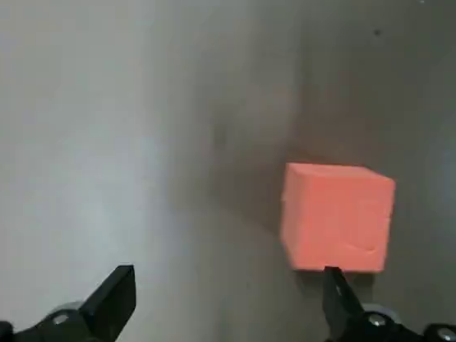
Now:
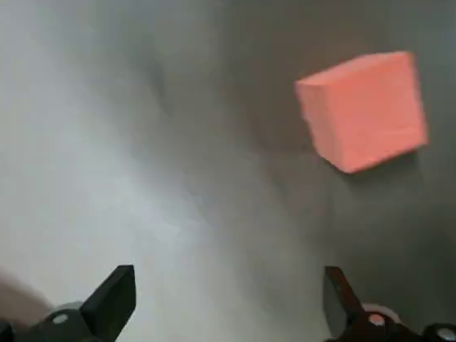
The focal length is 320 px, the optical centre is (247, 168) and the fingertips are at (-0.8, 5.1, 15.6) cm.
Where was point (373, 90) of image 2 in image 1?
[350, 201]
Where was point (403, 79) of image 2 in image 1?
[382, 202]
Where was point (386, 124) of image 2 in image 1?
[351, 237]
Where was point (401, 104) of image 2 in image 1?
[372, 224]
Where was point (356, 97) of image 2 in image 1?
[332, 201]
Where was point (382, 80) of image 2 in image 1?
[362, 196]
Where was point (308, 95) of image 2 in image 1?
[292, 180]
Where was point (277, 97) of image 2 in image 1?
[265, 168]
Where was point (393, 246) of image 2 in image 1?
out of view
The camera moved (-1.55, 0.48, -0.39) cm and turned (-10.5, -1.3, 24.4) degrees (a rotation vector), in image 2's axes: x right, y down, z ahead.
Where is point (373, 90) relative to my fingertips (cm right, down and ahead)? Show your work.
In image 1: (350, 201)
Lens distortion: small
Corrected for the turn = (350, 201) rotated by (10.5, 1.3, -24.4) degrees = (351, 96)
Parallax in x = 351 - 373 = -22 px
Pixels from centre = 351 - 247 = 104 px
Depth = (focal length × move right - pixels from centre × move ahead) / parallax = (320 × (-1.55) - 104 × (-0.39)) / (-22) = (-496 - (-40.56)) / (-22) = -455.44 / (-22) = 20.7 cm
Right of the camera = (x - centre x) × depth / focal length = (373 - 247) × 20.7 / 320 = 8.2 cm
Down from the camera = (y - centre y) × depth / focal length = (90 - 168) × 20.7 / 320 = -5.0 cm
Offset = (right, down, depth) - fingertips = (8.2, -5.0, 20.7) - (-0.8, 5.1, 15.6) = (9.0, -10.1, 5.1) cm
Between the fingers? no
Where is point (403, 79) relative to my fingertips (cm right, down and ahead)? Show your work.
In image 1: (382, 202)
Lens distortion: small
Corrected for the turn = (382, 202) rotated by (10.5, 1.3, -24.4) degrees = (382, 83)
Parallax in x = 382 - 403 = -21 px
Pixels from centre = 382 - 247 = 135 px
Depth = (focal length × move right - pixels from centre × move ahead) / parallax = (320 × (-1.55) - 135 × (-0.39)) / (-21) = (-496 - (-52.65)) / (-21) = -443.35 / (-21) = 21.1 cm
Right of the camera = (x - centre x) × depth / focal length = (403 - 247) × 21.1 / 320 = 10.3 cm
Down from the camera = (y - centre y) × depth / focal length = (79 - 168) × 21.1 / 320 = -5.9 cm
Offset = (right, down, depth) - fingertips = (10.3, -5.9, 21.1) - (-0.8, 5.1, 15.6) = (11.1, -11.0, 5.5) cm
Between the fingers? no
